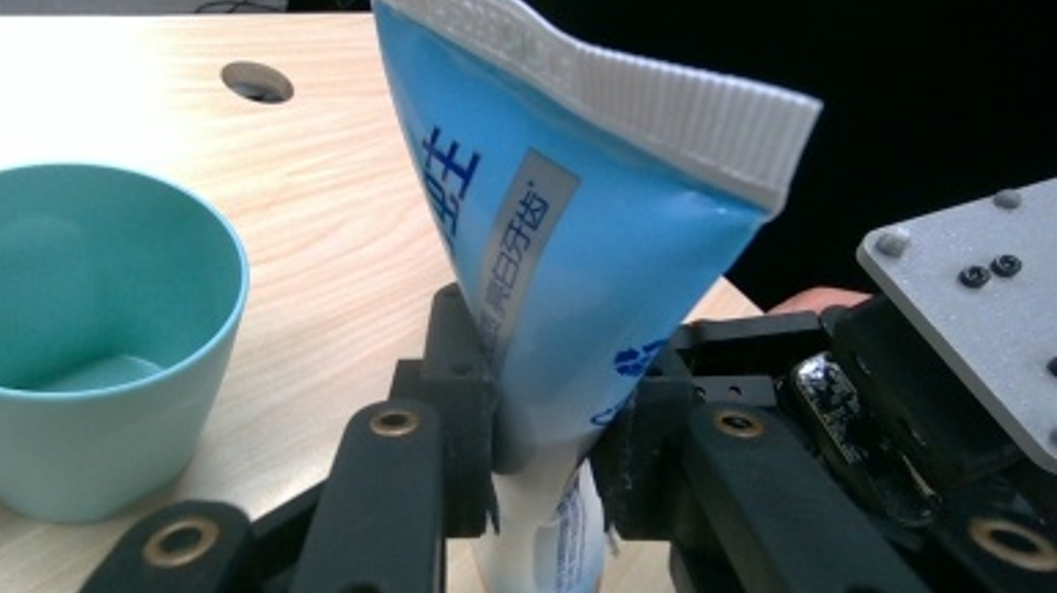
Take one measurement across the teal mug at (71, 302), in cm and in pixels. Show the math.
Physical size ≈ 11.9 cm
Edges: (71, 166), (71, 520)
Apparent size = 520 - 166 = 354 px
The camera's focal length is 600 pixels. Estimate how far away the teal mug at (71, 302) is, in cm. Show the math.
Depth = focal length · physical size / apparent size = 600 · 11.9 / 354 = 20.2 cm
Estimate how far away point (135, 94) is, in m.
0.365
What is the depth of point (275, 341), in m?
0.292
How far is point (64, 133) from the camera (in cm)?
32.2
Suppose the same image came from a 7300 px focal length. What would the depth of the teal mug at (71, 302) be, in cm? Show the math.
Depth = focal length · physical size / apparent size = 7300 · 11.9 / 354 = 245.4 cm
